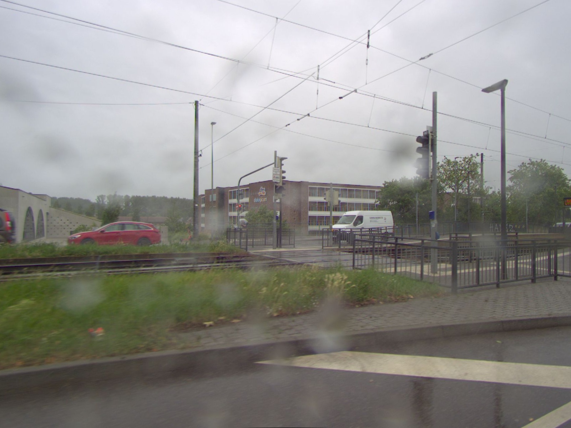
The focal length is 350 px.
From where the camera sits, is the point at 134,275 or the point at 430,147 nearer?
the point at 134,275

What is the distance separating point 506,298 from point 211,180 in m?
28.2

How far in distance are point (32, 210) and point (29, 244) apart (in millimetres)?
3251

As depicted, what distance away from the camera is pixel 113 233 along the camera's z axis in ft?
60.4

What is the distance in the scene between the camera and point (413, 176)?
46.9 m

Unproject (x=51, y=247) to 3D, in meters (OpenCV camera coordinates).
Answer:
(-7.57, 1.05, 11.44)

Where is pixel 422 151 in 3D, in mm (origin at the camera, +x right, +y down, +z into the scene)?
(3502, -1539, 8990)

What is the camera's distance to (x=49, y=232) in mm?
15162

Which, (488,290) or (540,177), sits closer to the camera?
(488,290)

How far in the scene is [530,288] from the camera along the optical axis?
6829 mm

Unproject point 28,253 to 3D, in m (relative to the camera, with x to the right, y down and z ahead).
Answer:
(-7.96, 1.18, 10.92)

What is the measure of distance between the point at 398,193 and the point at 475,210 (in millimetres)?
13989

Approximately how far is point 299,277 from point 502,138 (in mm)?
6025

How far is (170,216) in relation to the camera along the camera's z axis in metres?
51.8

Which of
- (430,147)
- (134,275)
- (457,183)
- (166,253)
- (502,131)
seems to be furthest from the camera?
(457,183)

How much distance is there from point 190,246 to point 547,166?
63523 millimetres

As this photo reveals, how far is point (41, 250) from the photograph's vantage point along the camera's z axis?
36.8ft

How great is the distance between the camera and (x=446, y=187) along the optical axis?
51689mm

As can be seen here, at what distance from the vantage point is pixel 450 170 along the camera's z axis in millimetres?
53412

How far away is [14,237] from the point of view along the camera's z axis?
13773mm

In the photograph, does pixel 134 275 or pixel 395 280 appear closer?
pixel 134 275

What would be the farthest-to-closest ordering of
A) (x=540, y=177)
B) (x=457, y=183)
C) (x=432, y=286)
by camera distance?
(x=540, y=177), (x=457, y=183), (x=432, y=286)

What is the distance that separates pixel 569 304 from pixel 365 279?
3.23m
